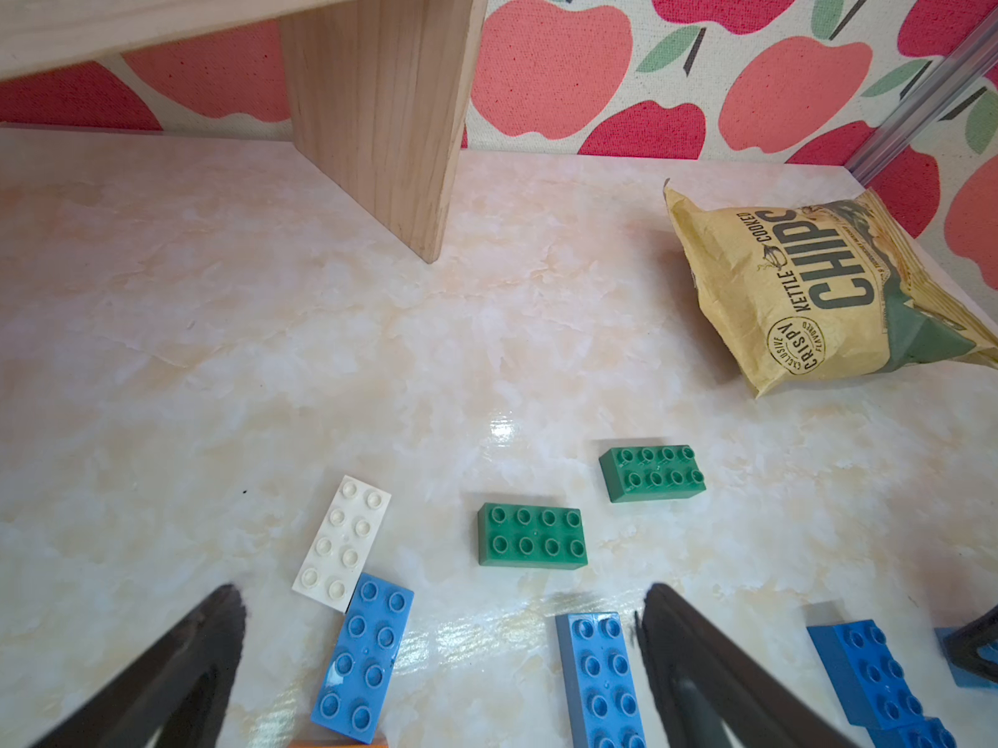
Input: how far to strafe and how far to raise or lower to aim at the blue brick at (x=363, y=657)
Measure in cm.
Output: Left: 4.2 cm, then down: 13.1 cm.
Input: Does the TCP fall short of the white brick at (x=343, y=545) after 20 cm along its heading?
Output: No.
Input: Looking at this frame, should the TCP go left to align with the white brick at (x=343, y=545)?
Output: Yes.
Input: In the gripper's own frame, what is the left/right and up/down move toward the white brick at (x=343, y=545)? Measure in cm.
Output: Left: 5.8 cm, then down: 10.4 cm.
